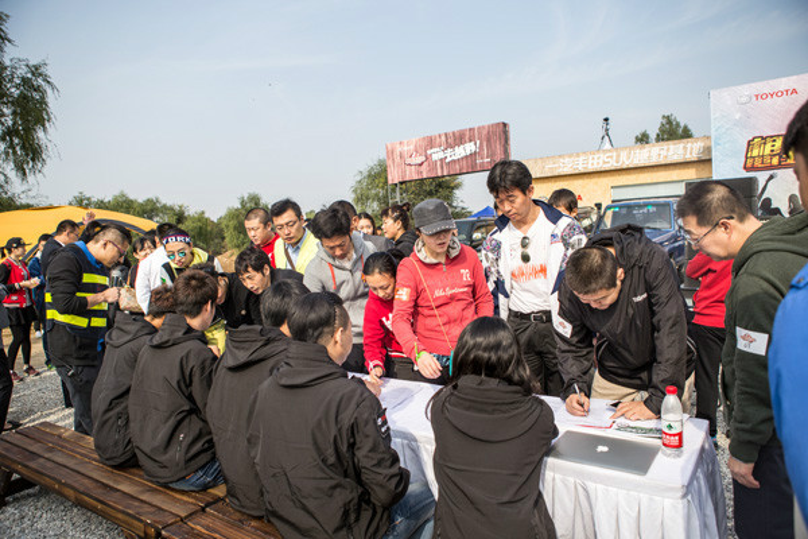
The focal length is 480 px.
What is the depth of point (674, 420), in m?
1.76
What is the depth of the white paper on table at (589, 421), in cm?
219.9
